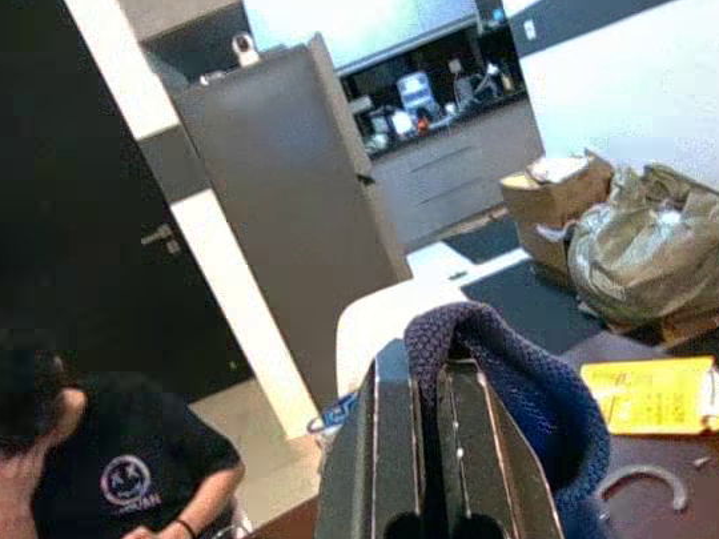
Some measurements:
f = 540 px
State how much farther from the camera the surface at (686, 519) is than the surface at (485, 407). Reply in plain English.
=> Something like 33.5 cm.
State how much farther from the camera the surface at (141, 409) is than the surface at (59, 405). Reply in plain English.
=> Something like 13.4 cm.
State how much farther from the camera the surface at (31, 506) is than the surface at (409, 439). Reply in plain English.
=> Something like 73.6 cm.
What's the distance between the dark T-shirt located at (96, 466) and the surface at (485, 407)? Reply in plain English.
=> ~97.5 cm
distance the surface at (686, 519) and the surface at (59, 405)
Reply in plain English.
=> Close to 80.7 cm.
